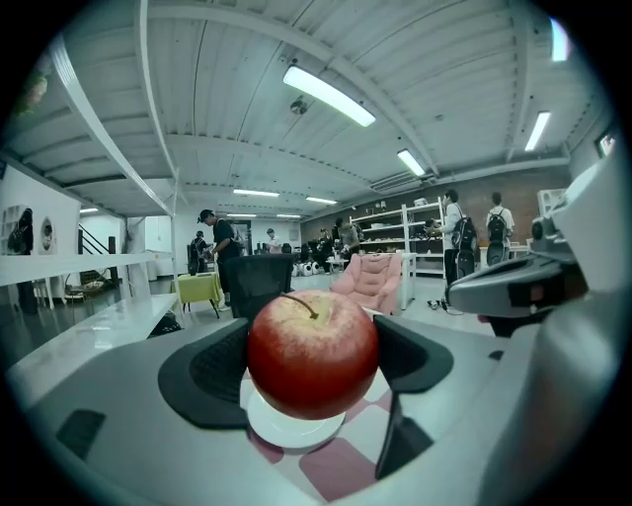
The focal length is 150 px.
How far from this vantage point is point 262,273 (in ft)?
3.426

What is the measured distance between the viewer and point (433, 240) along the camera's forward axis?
3425 mm

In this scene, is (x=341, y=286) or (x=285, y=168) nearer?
(x=341, y=286)

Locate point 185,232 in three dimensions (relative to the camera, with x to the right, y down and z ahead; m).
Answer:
(-3.739, -0.490, 3.456)

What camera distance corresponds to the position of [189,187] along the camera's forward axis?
9.689 ft

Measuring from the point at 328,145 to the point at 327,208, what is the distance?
303.3 cm

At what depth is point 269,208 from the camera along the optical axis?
16.806 feet

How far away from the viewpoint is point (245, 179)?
134.41 inches

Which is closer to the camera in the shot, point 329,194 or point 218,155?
point 218,155

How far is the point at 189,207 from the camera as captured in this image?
346.2cm

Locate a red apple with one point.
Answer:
(311, 352)

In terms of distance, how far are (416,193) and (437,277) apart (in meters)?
2.517

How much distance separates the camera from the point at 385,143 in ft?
7.776

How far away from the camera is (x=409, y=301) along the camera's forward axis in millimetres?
2140

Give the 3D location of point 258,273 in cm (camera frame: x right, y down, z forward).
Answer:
(-41.4, 16.9, 102.7)

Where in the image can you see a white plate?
(295, 430)

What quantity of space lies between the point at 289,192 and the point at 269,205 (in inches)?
37.51

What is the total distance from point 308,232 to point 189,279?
4584 mm

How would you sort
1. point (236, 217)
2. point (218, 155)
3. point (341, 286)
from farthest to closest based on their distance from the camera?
point (236, 217) > point (218, 155) > point (341, 286)
